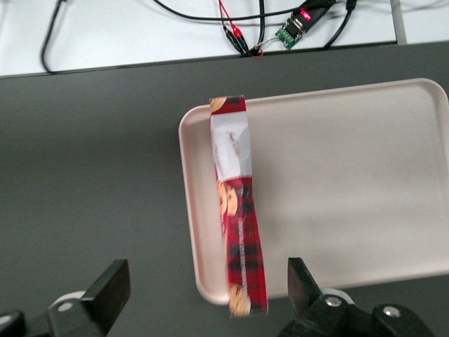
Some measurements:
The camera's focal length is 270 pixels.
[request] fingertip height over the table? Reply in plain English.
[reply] The fingertips are 19.0 centimeters off the table.
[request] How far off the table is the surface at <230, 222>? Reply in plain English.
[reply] Relative to the table, the height of the surface at <230, 222> is 9.9 centimeters.
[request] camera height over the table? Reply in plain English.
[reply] The camera is 35.9 centimeters above the table.
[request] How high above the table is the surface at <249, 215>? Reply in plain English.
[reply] The surface at <249, 215> is 10.1 centimeters above the table.
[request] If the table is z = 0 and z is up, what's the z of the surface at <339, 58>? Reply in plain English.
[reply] The surface at <339, 58> is 0.0 centimeters above the table.
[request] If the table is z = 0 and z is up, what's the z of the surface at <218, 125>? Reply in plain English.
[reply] Relative to the table, the height of the surface at <218, 125> is 9.7 centimeters.
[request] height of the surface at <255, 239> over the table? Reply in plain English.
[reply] The surface at <255, 239> is 10.2 centimeters above the table.
